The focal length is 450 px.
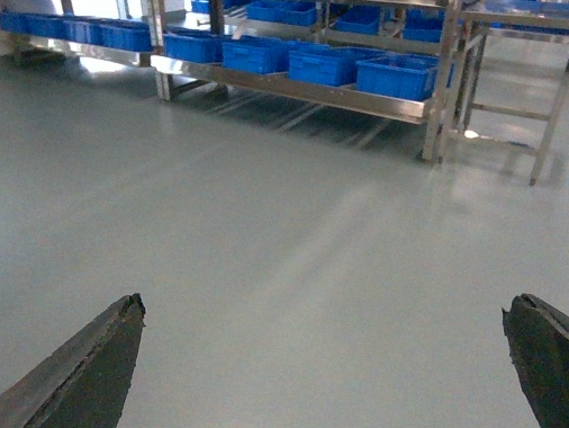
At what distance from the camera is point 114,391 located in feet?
0.28

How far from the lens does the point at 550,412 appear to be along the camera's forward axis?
0.284ft

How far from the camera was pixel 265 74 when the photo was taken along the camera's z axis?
2633 millimetres

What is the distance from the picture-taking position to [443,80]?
2.24 m

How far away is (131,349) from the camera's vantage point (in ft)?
0.31

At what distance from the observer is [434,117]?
2351 mm

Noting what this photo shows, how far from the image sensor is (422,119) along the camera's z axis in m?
2.27
